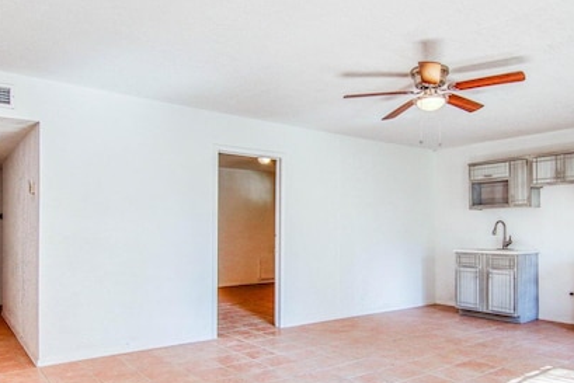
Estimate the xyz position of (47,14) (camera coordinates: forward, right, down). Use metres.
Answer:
(3.05, -1.43, -1.05)

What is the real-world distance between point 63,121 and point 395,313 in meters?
4.62

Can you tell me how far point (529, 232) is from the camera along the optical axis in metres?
6.01

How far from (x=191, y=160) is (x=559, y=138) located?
455cm

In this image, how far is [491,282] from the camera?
18.9ft

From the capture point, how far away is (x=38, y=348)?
4.16m

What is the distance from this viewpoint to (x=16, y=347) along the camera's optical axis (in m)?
4.86

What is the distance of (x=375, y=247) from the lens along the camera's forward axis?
255 inches

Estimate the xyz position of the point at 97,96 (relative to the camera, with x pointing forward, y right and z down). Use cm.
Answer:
(459, -174, -87)

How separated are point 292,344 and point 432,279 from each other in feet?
10.8

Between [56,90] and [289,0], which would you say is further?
[56,90]

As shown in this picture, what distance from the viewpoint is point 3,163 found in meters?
6.90

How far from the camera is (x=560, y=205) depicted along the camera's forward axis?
5714 mm

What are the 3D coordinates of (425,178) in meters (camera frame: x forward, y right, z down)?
(7.19, 2.20, -0.19)

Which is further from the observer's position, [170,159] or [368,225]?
[368,225]

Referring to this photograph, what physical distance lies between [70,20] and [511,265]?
5213 mm

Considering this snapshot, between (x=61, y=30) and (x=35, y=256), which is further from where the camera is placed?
(x=35, y=256)

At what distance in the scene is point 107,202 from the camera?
4.56 meters

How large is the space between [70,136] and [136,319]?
181 cm

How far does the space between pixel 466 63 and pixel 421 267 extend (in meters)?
4.10

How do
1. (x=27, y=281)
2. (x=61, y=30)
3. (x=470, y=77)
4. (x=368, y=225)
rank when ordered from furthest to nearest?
(x=368, y=225) → (x=27, y=281) → (x=470, y=77) → (x=61, y=30)

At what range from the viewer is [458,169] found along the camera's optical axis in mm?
6947

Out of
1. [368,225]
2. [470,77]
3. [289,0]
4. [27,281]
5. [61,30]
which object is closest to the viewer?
[289,0]
